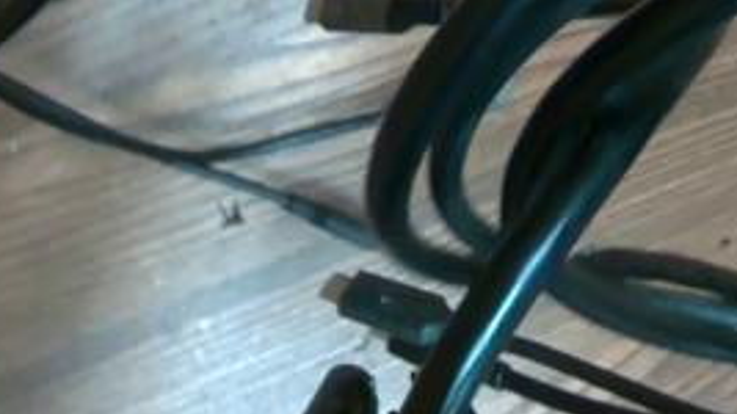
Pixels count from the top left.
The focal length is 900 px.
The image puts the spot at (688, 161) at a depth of 0.369 meters.
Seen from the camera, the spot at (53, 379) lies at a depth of 0.311 meters.
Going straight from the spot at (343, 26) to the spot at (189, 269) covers 0.099 meters.
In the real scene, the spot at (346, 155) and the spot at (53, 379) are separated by 0.123 meters, point to point.
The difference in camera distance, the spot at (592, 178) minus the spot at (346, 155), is -0.253 meters.
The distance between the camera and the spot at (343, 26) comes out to 0.310 meters.
